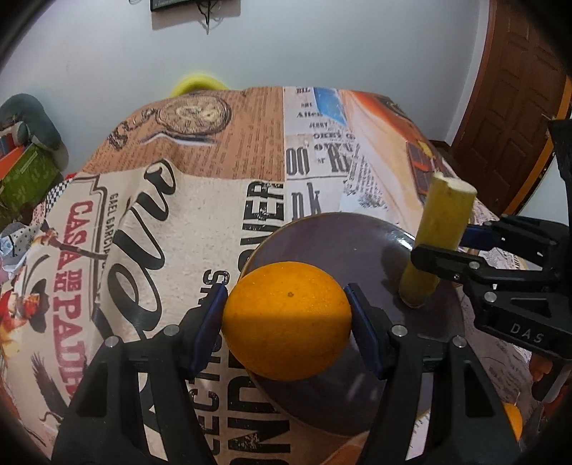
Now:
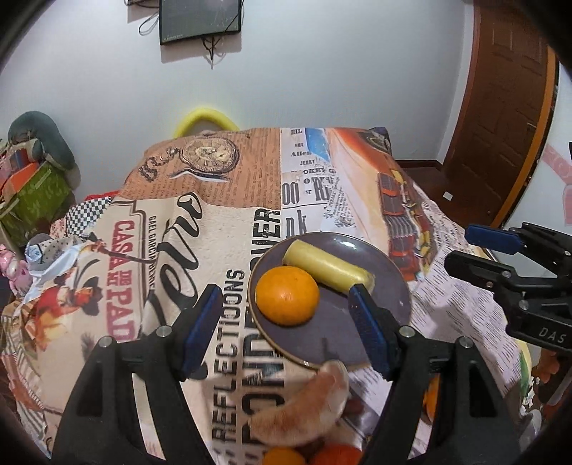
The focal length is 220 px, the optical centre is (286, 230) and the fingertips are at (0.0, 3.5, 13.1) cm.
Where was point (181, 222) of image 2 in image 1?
[143, 201]
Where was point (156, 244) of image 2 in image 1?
[113, 231]
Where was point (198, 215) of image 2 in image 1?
[169, 190]
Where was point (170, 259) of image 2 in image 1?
[123, 255]
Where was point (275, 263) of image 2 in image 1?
[276, 257]
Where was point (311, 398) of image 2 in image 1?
out of view
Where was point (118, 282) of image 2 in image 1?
[66, 286]
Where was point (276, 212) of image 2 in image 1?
[278, 185]
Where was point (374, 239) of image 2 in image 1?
[411, 225]
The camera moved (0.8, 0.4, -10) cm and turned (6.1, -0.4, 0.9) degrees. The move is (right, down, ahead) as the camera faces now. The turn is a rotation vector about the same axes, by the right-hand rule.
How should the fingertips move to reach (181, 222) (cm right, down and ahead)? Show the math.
Same point in image 1: (143, 201)
Lens distortion: too large to triangulate
Estimated depth ~ 28.6 cm
Right of the camera ~ -14.9 cm
Down from the camera ~ -1.1 cm
Offset = (right, down, depth) - fingertips = (-14.9, -1.1, 28.6) - (0.0, 3.5, 13.1) = (-14.9, -4.6, 15.5) cm
If I closed now, would that point be between the fingertips? no
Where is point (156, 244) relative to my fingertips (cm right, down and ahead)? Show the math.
Same point in image 1: (113, 231)
Lens distortion: too large to triangulate
Estimated depth ~ 28.1 cm
Right of the camera ~ -18.9 cm
Down from the camera ~ 2.0 cm
Offset = (right, down, depth) - fingertips = (-18.9, 2.0, 28.1) - (0.0, 3.5, 13.1) = (-18.9, -1.5, 15.0) cm
If I closed now, would that point be between the fingertips? no
